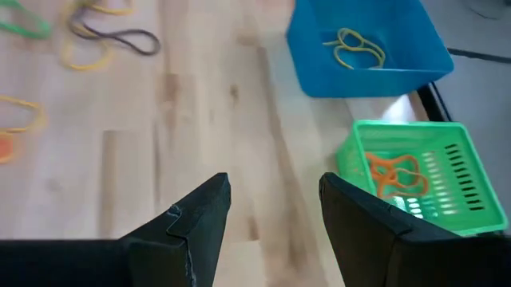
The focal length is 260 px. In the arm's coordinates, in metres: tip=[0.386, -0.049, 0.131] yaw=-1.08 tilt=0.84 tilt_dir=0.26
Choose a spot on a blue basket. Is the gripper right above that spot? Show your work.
Blue basket: pixel (391, 22)
Where the gripper would land: (226, 226)
Error right in the image ≈ 0.223 m
Error up in the image ≈ 0.289 m
Image right, in the arm's axes = (cos(yaw), sin(yaw)) = (cos(-1.08), sin(-1.08)) = (0.471, -0.882)
Image up, in the arm's axes = (-sin(yaw), cos(yaw)) = (0.882, 0.471)
Move = error right * image right + error up * image up = 0.223 * (0.471, -0.882) + 0.289 * (0.882, 0.471) = (0.360, -0.061) m
Goal = tip + move = (0.386, -0.049) + (0.360, -0.061) = (0.746, -0.110) m
Length of the move = sqrt(0.360^2 + (-0.061)^2) = 0.365 m
Lined up (within 0.02 m)? 0.365 >= 0.02, so no
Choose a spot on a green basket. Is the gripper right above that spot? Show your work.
Green basket: pixel (460, 206)
Where the gripper would land: (226, 226)
Error right in the image ≈ 0.255 m
Error up in the image ≈ 0.027 m
Image right, in the arm's axes = (cos(yaw), sin(yaw)) = (cos(-1.08), sin(-1.08)) = (0.471, -0.882)
Image up, in the arm's axes = (-sin(yaw), cos(yaw)) = (0.882, 0.471)
Move = error right * image right + error up * image up = 0.255 * (0.471, -0.882) + 0.027 * (0.882, 0.471) = (0.144, -0.212) m
Goal = tip + move = (0.386, -0.049) + (0.144, -0.212) = (0.530, -0.261) m
Length of the move = sqrt(0.144^2 + (-0.212)^2) = 0.256 m
Lined up (within 0.02 m)? 0.256 >= 0.02, so no
